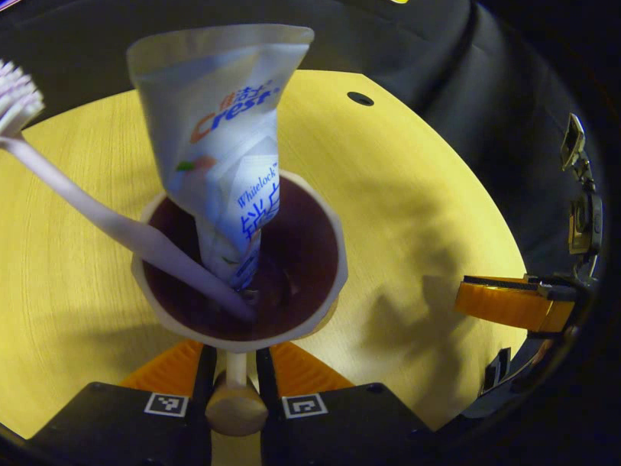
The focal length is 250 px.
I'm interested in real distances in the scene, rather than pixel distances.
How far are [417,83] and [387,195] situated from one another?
21.55 inches

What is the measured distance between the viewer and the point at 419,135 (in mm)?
399

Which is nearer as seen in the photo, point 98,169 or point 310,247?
point 310,247

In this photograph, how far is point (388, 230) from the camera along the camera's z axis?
26.8cm

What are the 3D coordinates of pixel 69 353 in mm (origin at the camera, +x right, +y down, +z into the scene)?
(-195, 129, 109)

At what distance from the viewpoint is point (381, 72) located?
1.547 feet

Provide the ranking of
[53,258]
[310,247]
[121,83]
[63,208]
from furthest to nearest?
[121,83] → [63,208] → [53,258] → [310,247]

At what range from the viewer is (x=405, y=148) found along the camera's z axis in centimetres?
35.6

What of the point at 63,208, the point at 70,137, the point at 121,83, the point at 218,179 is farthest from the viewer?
the point at 121,83

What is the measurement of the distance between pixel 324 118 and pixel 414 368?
37.4 centimetres

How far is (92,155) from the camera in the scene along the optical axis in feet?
0.626

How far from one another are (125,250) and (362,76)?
1.995 ft

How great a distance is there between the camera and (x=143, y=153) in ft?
0.694

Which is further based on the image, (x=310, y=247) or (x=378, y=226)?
(x=378, y=226)

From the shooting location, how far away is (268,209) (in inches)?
3.19

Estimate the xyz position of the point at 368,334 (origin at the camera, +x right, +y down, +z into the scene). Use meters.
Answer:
(0.061, 0.106, 0.210)

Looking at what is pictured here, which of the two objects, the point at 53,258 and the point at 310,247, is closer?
the point at 310,247

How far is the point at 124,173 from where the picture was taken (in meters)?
0.196

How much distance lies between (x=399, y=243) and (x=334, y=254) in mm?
198

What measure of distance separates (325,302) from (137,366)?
0.578 ft

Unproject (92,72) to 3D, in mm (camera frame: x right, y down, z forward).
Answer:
(-284, -273, 167)

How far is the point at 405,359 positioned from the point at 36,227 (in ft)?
1.391

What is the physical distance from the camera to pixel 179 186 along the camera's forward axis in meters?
0.056
